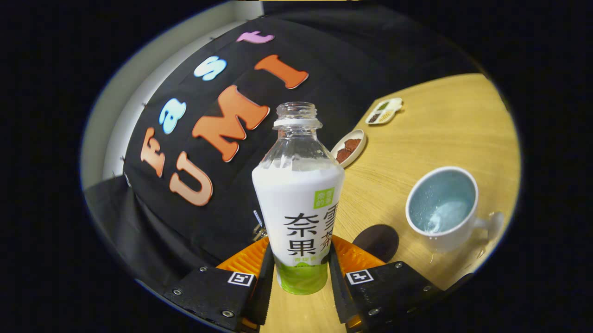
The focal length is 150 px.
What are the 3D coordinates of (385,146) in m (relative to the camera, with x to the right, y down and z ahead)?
(0.237, -0.082, 0.370)

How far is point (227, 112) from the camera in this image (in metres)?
0.597

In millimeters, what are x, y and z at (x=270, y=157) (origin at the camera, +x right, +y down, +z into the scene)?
(-18, -10, 87)

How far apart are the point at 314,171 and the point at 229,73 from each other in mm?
859

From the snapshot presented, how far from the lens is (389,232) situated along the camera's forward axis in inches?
7.76

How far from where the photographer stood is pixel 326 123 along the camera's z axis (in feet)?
2.214

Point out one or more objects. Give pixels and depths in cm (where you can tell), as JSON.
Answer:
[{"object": "dark round coaster", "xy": [376, 241], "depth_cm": 20.5}, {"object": "divided snack tray", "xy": [384, 111], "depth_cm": 45.3}, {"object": "bench", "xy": [440, 134]}, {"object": "bottle", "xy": [299, 204], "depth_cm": 7.9}, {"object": "white cup", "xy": [444, 208]}]

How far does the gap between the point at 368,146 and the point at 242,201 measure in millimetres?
611

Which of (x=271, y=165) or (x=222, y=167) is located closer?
(x=271, y=165)

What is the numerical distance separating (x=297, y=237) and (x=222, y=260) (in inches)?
37.49

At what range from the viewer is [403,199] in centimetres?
23.4

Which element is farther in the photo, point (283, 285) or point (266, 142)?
point (266, 142)

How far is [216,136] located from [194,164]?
0.201m

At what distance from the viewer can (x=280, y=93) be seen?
2.034 ft

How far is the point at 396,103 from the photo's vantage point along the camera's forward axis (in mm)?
414

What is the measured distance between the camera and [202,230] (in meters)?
0.678

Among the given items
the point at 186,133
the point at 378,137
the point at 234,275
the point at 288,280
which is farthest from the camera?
the point at 186,133

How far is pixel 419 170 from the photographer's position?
0.237 m
